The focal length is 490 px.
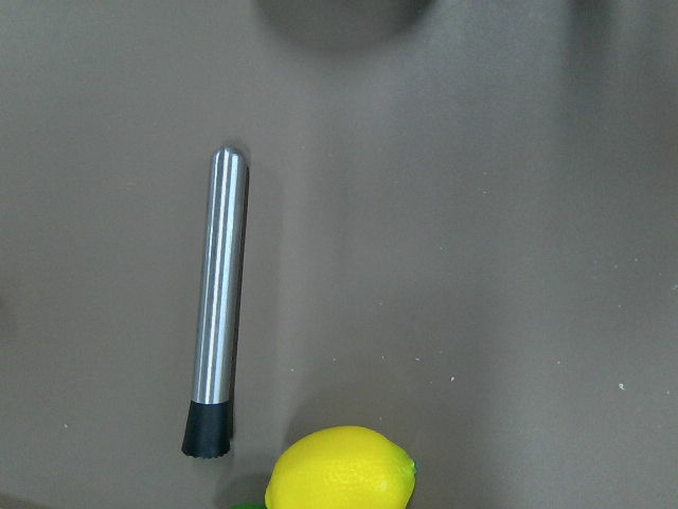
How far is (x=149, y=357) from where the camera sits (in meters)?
0.362

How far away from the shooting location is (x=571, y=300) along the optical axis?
298mm

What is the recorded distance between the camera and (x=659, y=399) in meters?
0.286

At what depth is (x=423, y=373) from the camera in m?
0.317

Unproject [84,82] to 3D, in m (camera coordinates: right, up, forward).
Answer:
(-0.199, 0.133, 0.380)

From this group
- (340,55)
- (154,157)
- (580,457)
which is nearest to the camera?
(580,457)

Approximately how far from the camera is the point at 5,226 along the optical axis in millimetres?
395

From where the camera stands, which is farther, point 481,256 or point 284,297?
point 284,297

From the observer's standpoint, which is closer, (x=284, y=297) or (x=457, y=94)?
(x=457, y=94)

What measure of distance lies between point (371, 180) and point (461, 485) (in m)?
0.204

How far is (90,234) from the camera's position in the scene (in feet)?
1.233

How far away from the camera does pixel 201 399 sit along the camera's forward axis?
0.326 metres

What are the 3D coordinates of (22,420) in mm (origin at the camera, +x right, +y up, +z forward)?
(-252, -133, 388)

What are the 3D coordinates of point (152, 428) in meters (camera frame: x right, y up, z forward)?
(-0.139, -0.129, 0.360)

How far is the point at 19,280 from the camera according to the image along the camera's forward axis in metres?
0.391

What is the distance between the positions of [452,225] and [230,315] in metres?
0.159

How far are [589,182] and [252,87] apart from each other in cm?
23.1

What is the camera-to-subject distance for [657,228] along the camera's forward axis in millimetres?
288

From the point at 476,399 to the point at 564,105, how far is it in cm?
19.0

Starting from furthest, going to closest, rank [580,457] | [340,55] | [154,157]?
[154,157]
[340,55]
[580,457]

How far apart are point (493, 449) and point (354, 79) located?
25.6cm

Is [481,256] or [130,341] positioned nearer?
[481,256]

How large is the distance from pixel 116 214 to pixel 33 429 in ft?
0.605
